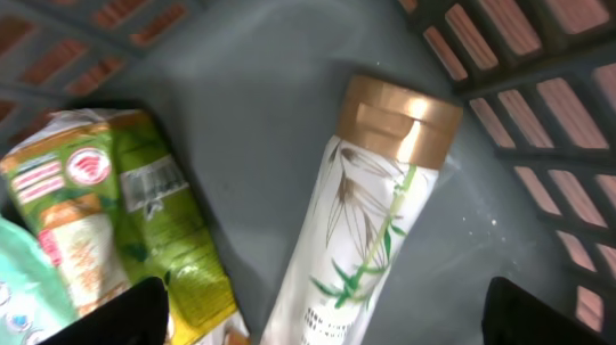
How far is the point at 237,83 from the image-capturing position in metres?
0.184

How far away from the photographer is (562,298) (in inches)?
6.93

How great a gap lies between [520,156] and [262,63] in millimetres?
124

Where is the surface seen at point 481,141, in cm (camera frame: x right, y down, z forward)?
(8.2, -1.4, 17.1)

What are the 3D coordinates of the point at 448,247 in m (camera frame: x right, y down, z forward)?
(0.073, 0.039, 0.189)

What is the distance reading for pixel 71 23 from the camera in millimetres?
125

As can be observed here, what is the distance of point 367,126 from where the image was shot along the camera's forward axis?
136mm

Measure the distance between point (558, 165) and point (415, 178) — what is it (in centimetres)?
5.2

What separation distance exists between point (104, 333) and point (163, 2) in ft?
0.404

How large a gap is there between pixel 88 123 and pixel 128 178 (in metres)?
0.027

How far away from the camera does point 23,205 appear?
0.155 metres

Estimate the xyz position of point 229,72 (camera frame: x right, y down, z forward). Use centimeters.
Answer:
(-3.8, -4.9, 18.3)

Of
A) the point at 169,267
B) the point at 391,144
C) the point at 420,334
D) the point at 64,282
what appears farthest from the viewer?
the point at 420,334

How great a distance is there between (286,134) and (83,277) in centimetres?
10.7

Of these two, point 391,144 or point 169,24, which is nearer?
point 391,144

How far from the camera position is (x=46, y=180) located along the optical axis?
0.150 metres

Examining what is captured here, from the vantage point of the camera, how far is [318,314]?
6.22 inches

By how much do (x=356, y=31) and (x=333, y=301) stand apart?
4.86 inches

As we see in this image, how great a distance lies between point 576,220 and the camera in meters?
0.144

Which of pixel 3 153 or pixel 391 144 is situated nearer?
pixel 391 144

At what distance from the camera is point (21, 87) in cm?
13.9

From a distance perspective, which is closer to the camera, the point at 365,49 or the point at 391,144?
the point at 391,144

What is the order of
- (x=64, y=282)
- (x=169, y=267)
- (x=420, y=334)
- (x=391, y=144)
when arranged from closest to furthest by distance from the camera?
1. (x=391, y=144)
2. (x=64, y=282)
3. (x=169, y=267)
4. (x=420, y=334)
